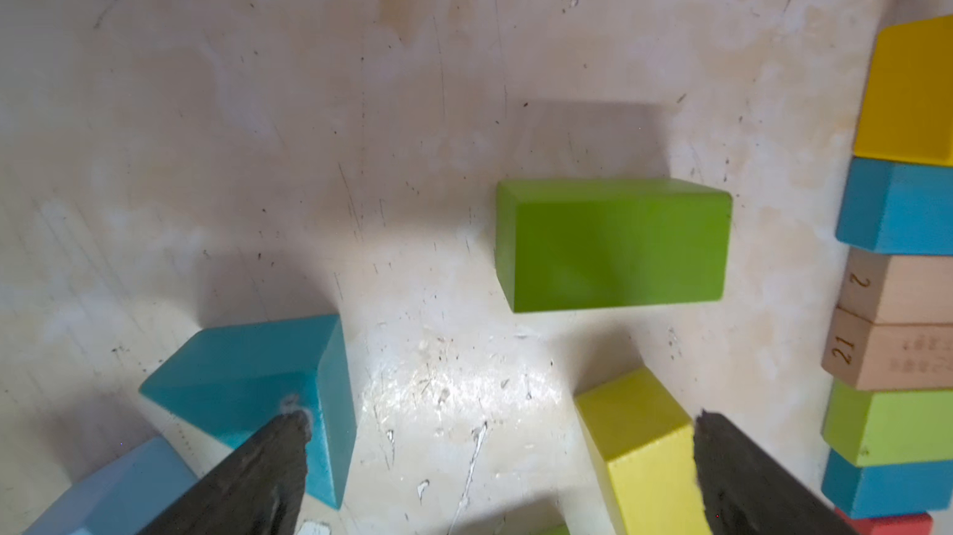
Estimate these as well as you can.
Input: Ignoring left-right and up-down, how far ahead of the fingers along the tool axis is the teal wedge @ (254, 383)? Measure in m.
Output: 0.009 metres along the approach axis.
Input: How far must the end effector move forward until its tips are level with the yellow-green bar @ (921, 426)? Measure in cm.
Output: 4.4 centimetres ahead.
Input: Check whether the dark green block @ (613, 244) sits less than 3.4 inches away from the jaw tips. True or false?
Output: True.
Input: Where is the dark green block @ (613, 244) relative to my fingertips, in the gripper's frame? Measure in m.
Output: The hand-frame displacement from the fingertips to the dark green block @ (613, 244) is 0.032 metres to the right, 0.030 metres up and 0.030 metres forward.
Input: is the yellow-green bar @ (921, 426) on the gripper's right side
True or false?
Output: True.
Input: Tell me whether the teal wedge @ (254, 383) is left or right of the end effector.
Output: Should be left.
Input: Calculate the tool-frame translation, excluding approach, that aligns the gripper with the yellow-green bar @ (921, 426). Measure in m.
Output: Shift 0.167 metres to the right and 0.056 metres down.
